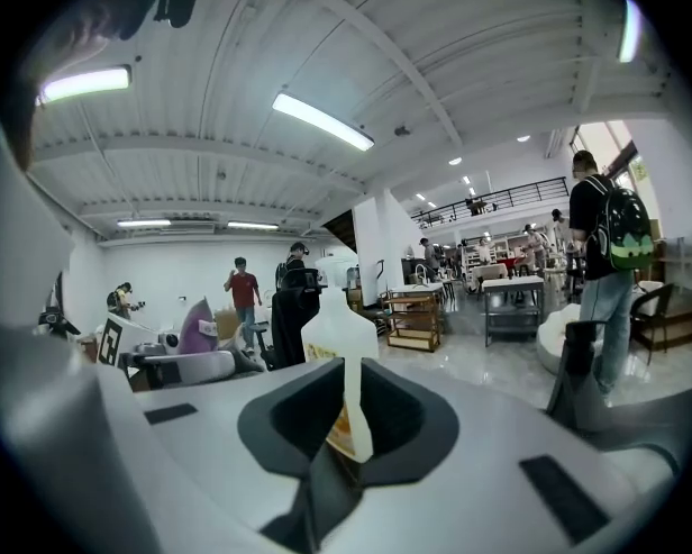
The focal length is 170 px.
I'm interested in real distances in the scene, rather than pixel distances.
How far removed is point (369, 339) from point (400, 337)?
234.1 centimetres

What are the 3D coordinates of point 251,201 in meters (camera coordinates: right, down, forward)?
(-2.098, -1.652, 3.298)

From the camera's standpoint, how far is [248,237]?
4.426m

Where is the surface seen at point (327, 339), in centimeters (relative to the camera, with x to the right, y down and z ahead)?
(-2.1, 7.0, 18.3)

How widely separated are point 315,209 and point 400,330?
3588 millimetres

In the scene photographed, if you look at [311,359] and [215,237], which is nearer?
[311,359]

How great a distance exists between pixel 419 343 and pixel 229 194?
13.828ft

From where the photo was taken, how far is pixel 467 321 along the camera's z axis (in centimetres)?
210.4

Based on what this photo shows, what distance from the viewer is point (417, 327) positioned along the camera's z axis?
2.516m

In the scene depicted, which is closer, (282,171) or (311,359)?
(311,359)

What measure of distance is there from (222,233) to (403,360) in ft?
16.796

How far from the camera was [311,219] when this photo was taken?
4.403 m

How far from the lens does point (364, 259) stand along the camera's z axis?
12.351 feet

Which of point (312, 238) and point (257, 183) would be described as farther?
point (312, 238)

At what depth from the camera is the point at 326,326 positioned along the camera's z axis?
19.2 cm

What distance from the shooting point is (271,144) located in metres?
1.877

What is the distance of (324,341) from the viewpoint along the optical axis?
186 millimetres
